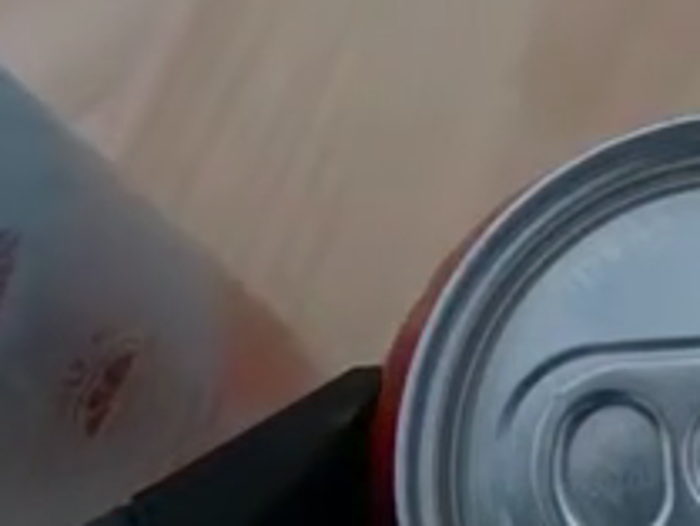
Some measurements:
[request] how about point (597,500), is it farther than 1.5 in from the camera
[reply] Yes.
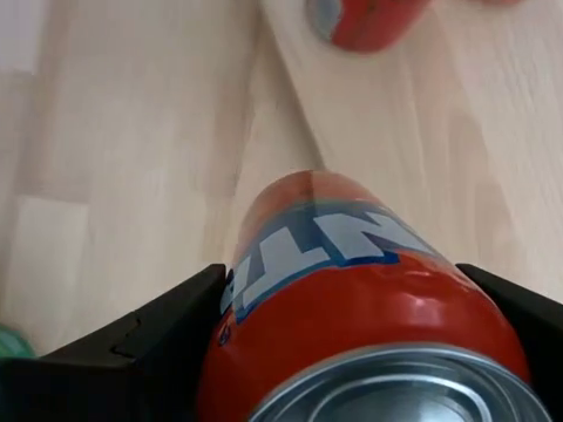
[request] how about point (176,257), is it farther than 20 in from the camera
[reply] No.
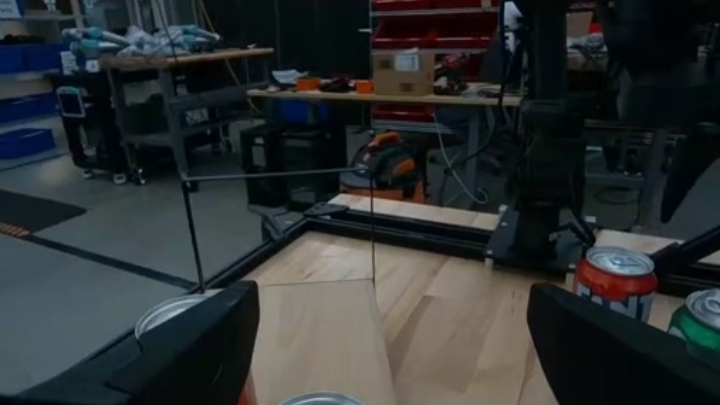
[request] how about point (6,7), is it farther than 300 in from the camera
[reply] No.
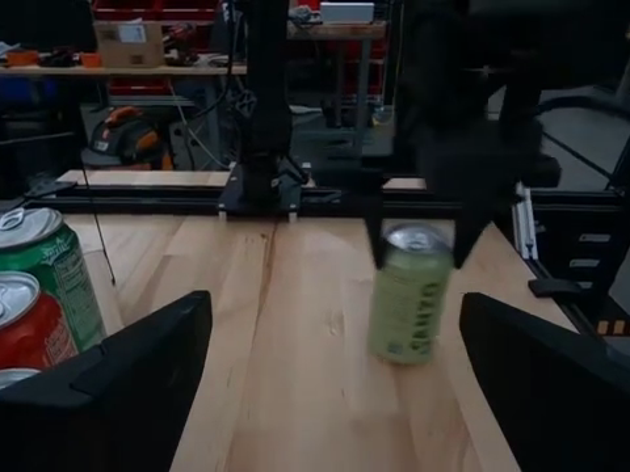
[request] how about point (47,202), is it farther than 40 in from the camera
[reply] No.
